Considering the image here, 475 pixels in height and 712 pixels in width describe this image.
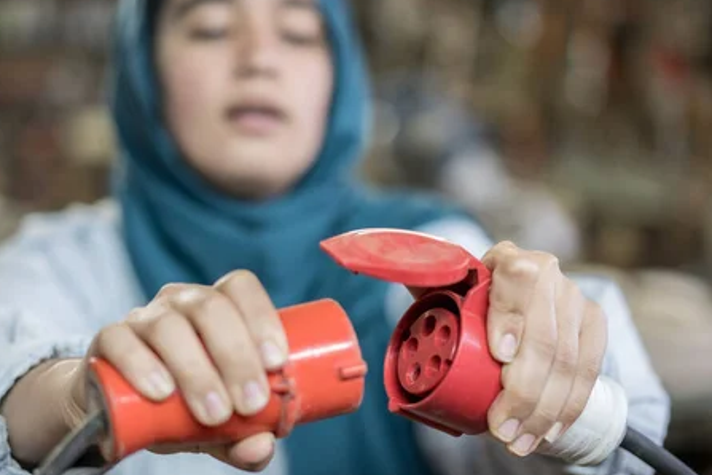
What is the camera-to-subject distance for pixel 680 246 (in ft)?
4.84

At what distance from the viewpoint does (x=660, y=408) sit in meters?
0.48

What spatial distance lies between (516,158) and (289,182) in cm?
121

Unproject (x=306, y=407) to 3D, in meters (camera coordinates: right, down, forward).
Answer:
(-0.02, 0.05, 0.32)

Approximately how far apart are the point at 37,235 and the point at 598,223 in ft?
3.84

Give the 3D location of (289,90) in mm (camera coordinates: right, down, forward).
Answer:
(-48, -106, 703)

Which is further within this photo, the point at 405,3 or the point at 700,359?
the point at 405,3

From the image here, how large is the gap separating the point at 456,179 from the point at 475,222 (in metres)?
1.03

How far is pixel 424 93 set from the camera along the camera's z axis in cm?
214

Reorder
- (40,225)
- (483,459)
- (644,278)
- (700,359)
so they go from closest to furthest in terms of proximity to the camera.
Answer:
(483,459) → (40,225) → (700,359) → (644,278)

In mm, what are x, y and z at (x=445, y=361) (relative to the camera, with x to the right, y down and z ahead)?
(29, 41, 322)

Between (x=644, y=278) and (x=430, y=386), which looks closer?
(x=430, y=386)

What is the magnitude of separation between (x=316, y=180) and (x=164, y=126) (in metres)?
0.12

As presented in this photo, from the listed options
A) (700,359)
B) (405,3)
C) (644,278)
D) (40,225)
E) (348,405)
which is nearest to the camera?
(348,405)

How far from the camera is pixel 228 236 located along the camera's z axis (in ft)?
2.35

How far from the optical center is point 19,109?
2393 millimetres

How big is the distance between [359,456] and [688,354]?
0.58m

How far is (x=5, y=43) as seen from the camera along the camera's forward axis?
2.41 metres

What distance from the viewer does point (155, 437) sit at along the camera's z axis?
0.30 metres

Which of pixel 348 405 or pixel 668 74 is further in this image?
pixel 668 74

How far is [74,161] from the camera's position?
7.29ft

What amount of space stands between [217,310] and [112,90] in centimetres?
56

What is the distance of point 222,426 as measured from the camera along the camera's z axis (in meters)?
0.31
